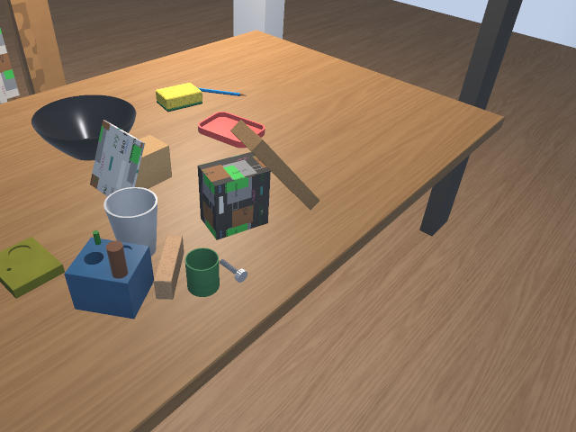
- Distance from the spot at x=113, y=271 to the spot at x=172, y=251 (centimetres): 10.9
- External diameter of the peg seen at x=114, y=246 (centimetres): 1.9
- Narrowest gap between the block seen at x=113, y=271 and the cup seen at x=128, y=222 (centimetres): 2.3
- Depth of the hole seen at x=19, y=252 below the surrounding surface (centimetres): 0.3
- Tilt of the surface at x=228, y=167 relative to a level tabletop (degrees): 0
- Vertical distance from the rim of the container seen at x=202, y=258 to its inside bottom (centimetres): 4.8
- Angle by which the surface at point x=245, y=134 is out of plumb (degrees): 51
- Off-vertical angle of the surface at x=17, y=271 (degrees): 90
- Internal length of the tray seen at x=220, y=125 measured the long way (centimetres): 11.9
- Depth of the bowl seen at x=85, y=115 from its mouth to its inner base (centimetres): 7.0
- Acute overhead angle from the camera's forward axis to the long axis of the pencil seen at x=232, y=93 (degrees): 85
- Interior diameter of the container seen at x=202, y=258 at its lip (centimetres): 4.2
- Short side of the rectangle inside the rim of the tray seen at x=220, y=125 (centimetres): 8.5
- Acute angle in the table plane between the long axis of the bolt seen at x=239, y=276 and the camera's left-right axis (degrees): 42
